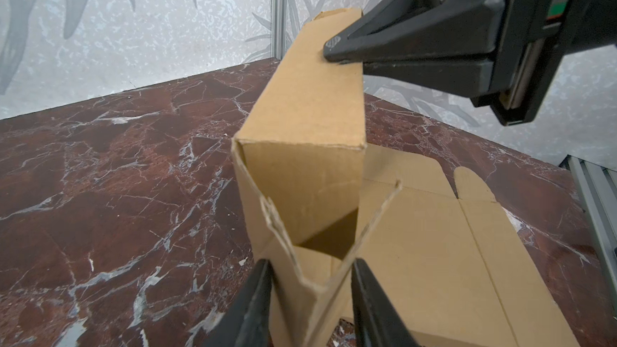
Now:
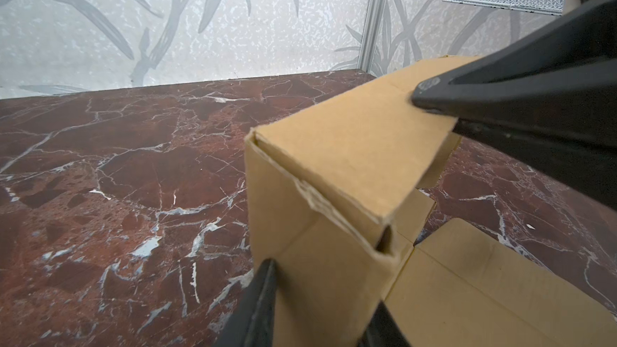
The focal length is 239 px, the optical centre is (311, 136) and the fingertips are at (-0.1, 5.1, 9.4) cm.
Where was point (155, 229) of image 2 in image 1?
[74, 311]
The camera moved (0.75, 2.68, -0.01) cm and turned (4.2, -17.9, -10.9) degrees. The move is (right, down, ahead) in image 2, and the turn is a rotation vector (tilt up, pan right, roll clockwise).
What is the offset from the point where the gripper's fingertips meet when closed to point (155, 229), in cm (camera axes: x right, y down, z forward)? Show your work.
In image 1: (74, 311)
Lens distortion: small, but non-square pixels can throw off triangulation
Depth by eye ≈ 21.7 cm
Right of the camera ≈ -14.3 cm
Down from the camera ≈ 7.9 cm
From the fingertips = (right, down, depth) - fingertips = (-14.3, 7.9, 21.7) - (-0.1, 5.1, 9.4) = (-14.2, 2.8, 12.3) cm
Between the fingers? no
